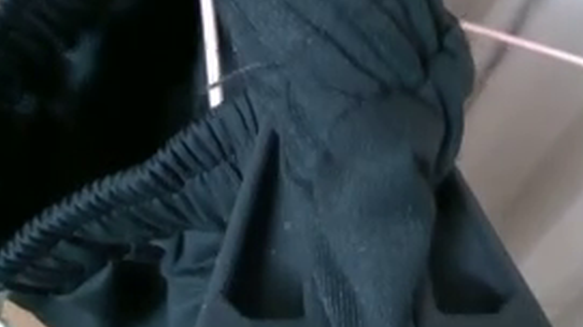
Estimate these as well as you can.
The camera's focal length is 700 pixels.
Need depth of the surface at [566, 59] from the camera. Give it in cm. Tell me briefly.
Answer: I'd say 94.0 cm.
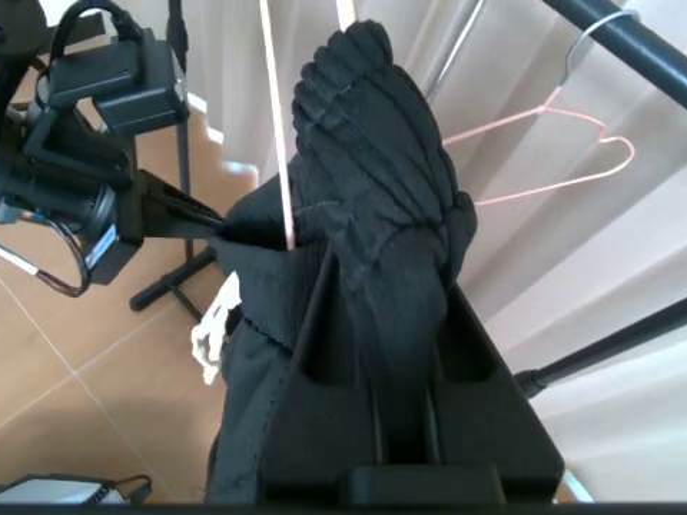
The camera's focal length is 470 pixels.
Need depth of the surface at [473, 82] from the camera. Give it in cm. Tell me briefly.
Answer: I'd say 86.5 cm.
